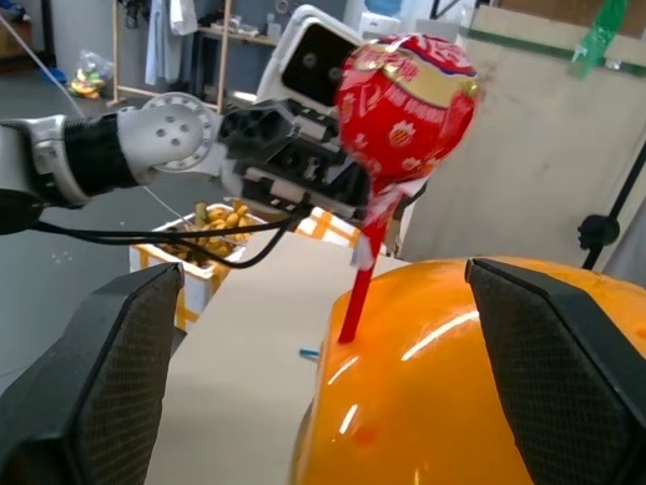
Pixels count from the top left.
Q1. From this vantage point, how far off is the spot at pixel [57, 193]? A rough figure will do.
A1. 13 inches, roughly.

Q2. Please tell me the depth of the spot at pixel [277, 156] as seen from the camera. A rough figure will do.
A2. 10 inches, roughly.

Q3. Tell me which of the spot at pixel [531, 80] and the spot at pixel [233, 289] sits nearer to the lens.
A3. The closer one is the spot at pixel [233, 289].

Q4. What is the distance between the camera and the spot at pixel [306, 150]? A rough figure will do.
A4. 10 inches, roughly.

Q5. Find the distance between the spot at pixel [75, 319] and the camera. A rough figure will do.
A5. Approximately 3 inches.

Q6. What's the camera's distance to the spot at pixel [303, 92]? A rough figure will do.
A6. Roughly 10 inches.

